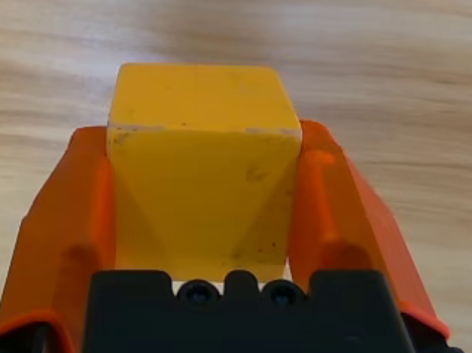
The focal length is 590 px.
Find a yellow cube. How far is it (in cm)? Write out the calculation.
Location: (201, 136)
Edge pixels: (114, 170), (295, 175)
Apparent size = √((295 - 114)² + (175 - 170)²) = 181 px
Actual size ≈ 4.0 cm
Distance from the camera = focal length · actual size / apparent size = 590 · 4.0 / 181 = 13.0 cm
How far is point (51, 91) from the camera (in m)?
0.245
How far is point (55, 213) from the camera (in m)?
0.109
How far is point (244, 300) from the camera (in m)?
0.079
